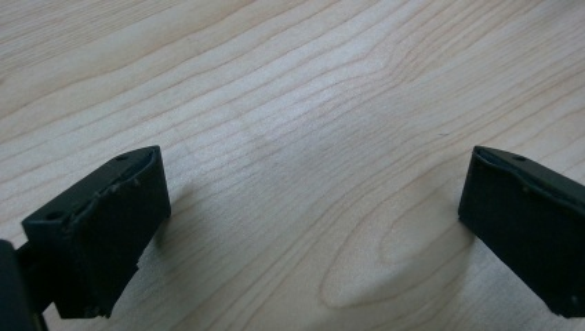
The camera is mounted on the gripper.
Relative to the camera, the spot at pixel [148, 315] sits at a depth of 3.3in.
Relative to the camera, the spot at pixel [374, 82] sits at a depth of 4.6in.
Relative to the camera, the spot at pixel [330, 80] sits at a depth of 4.6in.
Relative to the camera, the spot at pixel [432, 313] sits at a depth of 3.3in.
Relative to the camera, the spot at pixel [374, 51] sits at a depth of 4.8in.
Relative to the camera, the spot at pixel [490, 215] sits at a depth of 3.0in.
